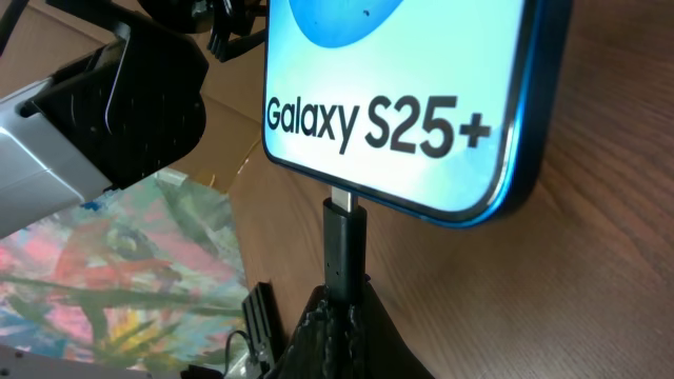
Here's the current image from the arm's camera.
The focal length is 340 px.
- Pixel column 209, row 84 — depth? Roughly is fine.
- 0.72 m
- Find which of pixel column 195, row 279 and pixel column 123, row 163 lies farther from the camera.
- pixel column 195, row 279
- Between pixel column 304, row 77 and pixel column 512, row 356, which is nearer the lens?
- pixel column 304, row 77
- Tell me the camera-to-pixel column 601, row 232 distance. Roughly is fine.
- 0.27 m
